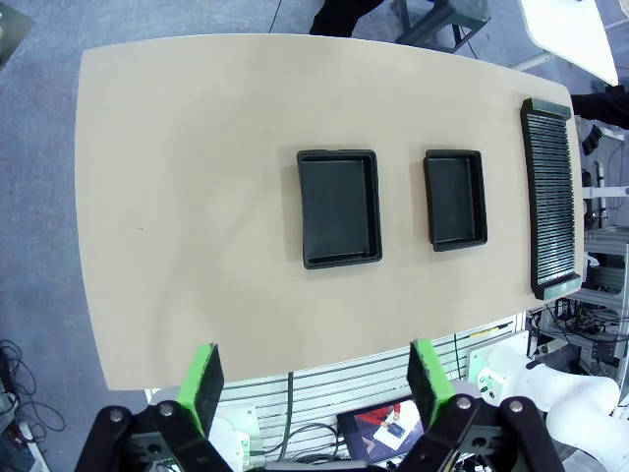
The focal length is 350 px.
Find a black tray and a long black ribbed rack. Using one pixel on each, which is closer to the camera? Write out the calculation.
Black tray: at (337, 179), depth ≈ 59.9 cm
Long black ribbed rack: at (551, 196), depth ≈ 73.2 cm
Comparison: 59.9 < 73.2
Answer: black tray
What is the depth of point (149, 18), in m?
1.212
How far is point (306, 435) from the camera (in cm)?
76.7
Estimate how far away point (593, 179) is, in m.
2.149
